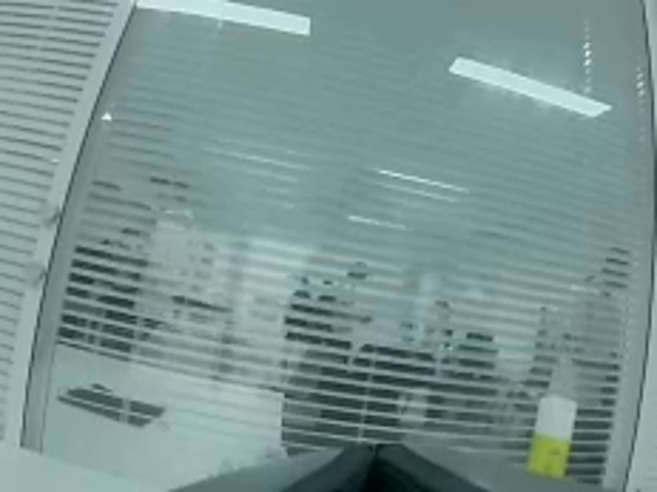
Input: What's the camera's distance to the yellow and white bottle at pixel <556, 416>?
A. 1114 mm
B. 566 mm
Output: B
